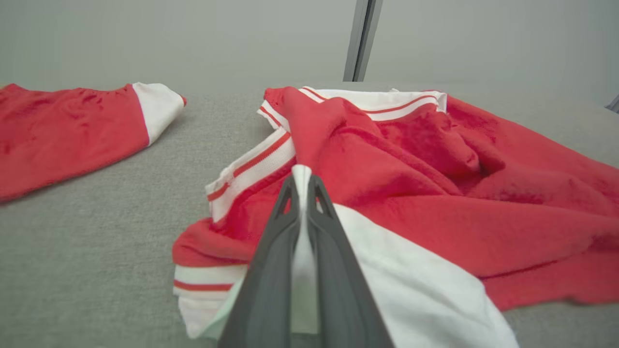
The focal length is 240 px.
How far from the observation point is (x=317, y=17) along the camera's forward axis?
56.3 cm

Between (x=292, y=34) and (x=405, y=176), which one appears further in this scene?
(x=292, y=34)

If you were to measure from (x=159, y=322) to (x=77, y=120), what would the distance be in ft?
0.667

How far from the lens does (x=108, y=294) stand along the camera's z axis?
0.121 m

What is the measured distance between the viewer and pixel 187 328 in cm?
11.3

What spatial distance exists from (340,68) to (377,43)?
11.3cm

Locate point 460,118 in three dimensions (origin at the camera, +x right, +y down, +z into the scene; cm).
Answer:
(15.9, -5.1, 24.9)

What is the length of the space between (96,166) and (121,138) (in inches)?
1.20

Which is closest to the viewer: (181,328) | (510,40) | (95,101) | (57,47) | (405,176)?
(181,328)

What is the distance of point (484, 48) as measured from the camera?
0.665 meters

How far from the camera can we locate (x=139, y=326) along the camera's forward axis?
11.2 centimetres

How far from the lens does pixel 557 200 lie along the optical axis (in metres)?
0.159

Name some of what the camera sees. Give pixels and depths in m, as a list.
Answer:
- garment (435, 194): 0.147 m

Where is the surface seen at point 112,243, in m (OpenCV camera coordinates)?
(-0.120, 0.047, 0.141)

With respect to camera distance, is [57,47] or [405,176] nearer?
[405,176]

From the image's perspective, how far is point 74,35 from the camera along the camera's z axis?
510 mm

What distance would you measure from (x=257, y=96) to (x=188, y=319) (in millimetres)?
255

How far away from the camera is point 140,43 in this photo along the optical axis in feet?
1.783
